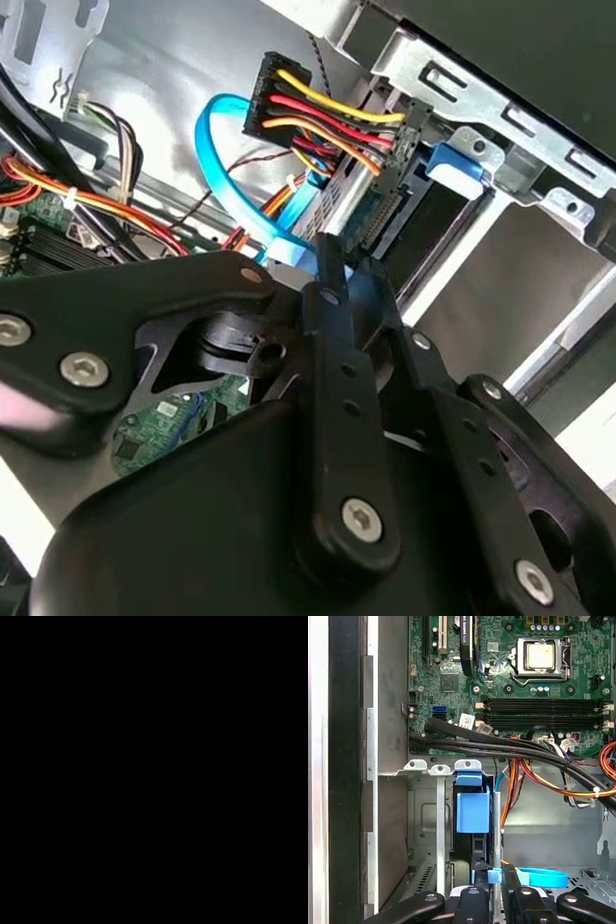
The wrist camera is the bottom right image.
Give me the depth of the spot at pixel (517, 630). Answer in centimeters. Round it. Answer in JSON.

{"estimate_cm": 30}

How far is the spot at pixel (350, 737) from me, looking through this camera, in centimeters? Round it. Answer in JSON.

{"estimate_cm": 15}

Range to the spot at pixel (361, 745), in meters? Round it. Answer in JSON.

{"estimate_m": 0.15}

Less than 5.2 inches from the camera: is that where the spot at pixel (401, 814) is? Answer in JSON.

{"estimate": false}

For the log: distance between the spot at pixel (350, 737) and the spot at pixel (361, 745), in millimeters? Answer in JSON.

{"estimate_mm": 7}

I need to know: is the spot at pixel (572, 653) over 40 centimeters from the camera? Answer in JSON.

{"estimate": false}

